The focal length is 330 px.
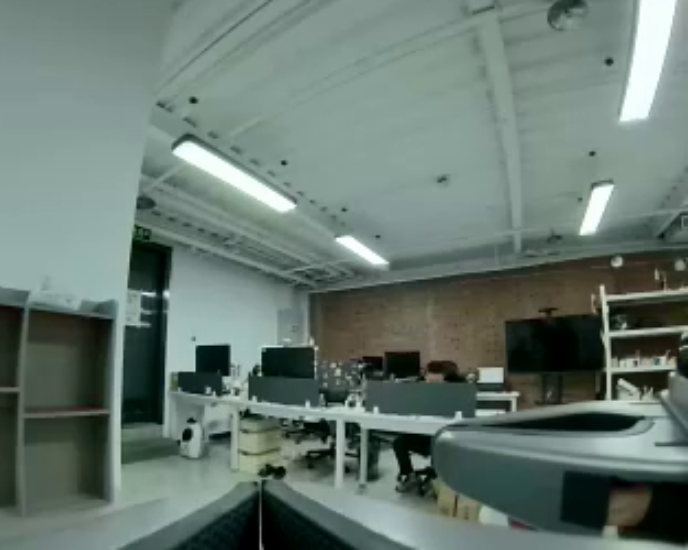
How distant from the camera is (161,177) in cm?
246.8

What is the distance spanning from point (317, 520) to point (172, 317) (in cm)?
430.5

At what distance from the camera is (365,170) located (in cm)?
314.1

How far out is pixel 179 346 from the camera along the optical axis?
3786 mm

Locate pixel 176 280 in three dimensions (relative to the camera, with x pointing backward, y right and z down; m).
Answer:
(-3.944, -2.148, 0.034)

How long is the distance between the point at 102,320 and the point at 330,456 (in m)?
3.308

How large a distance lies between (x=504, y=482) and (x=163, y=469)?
11.996ft

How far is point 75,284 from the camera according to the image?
0.781 meters

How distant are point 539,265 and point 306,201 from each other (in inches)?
137.41

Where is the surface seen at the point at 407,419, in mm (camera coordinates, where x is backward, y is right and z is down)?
(-2275, 486, 1002)

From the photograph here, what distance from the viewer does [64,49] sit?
0.823 metres

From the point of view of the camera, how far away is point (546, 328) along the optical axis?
13.755 feet

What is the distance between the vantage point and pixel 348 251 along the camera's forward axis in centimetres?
510.3

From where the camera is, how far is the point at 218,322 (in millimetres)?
4431

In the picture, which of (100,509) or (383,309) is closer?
(100,509)

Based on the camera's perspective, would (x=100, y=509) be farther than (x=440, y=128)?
No

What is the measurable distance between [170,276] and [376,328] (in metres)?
3.324

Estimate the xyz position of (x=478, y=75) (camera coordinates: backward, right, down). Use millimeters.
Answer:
(-2074, 914, -1284)

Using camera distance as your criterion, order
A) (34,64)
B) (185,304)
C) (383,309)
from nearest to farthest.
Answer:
(34,64)
(185,304)
(383,309)

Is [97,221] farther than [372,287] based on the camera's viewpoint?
No

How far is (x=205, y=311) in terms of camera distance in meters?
4.257

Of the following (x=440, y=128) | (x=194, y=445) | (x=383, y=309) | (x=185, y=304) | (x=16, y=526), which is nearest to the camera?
(x=16, y=526)

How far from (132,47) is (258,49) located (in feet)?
2.629
